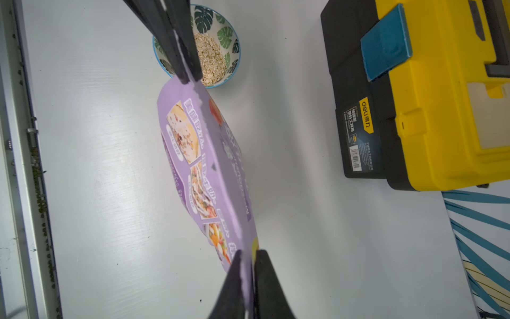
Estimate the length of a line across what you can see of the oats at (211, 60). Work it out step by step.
Physical size ≈ 8.3 cm
Endpoints: (207, 34), (215, 83)
Size in the image = √((215 − 207)² + (83 − 34)²) = 50 px
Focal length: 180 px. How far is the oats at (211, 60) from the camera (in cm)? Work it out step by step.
Distance from the camera = focal length × physical size / size in the image = 180 × 8.3 / 50 = 29.9 cm
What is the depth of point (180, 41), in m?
0.09
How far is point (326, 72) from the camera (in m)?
0.37
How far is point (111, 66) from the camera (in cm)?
28.1
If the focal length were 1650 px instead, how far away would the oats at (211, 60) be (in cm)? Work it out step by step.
Distance from the camera = focal length × physical size / size in the image = 1650 × 8.3 / 50 = 273.9 cm
